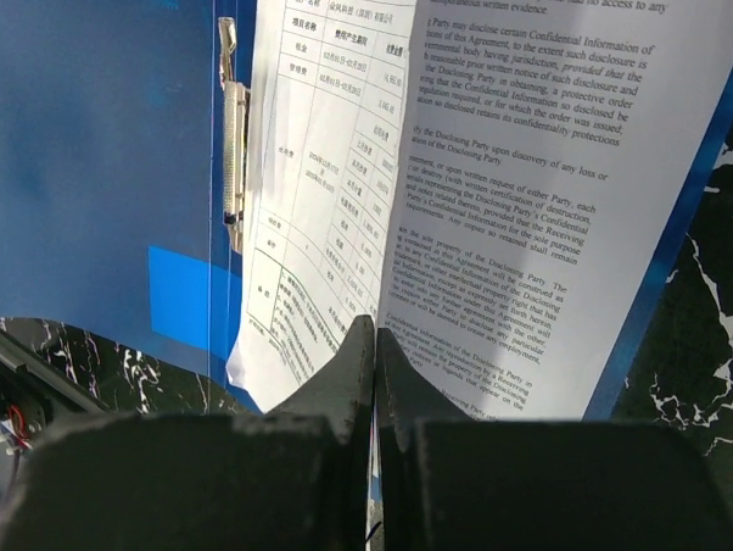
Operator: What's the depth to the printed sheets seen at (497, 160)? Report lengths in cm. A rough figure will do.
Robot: About 20 centimeters.
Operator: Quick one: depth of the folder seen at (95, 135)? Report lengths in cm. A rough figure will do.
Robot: About 35 centimeters.
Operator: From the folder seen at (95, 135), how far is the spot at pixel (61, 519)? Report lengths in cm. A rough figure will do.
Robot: About 39 centimeters.
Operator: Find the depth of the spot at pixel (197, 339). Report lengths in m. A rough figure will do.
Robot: About 0.36 meters.
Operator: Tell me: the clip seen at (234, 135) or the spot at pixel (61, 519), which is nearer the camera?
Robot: The spot at pixel (61, 519).
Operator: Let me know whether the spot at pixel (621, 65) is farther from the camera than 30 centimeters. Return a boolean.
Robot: False
